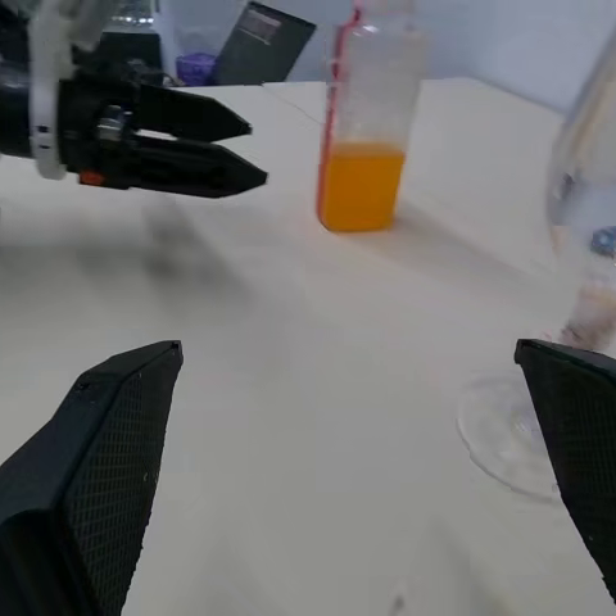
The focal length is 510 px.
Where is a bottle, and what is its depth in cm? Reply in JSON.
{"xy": [377, 64], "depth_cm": 30.0}
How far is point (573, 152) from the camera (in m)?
0.15
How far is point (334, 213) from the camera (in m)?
0.36
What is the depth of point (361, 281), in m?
0.32
